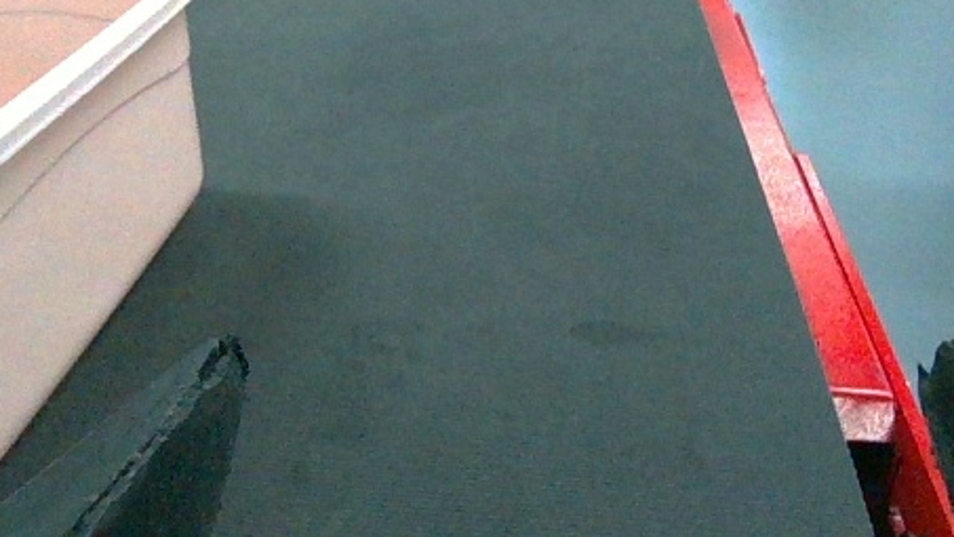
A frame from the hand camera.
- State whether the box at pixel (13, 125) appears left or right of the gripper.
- left
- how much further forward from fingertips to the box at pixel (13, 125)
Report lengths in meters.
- 0.185 meters in the pointing direction.
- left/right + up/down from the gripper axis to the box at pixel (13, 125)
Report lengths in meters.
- The gripper should go 0.182 meters to the left and 0.063 meters down.
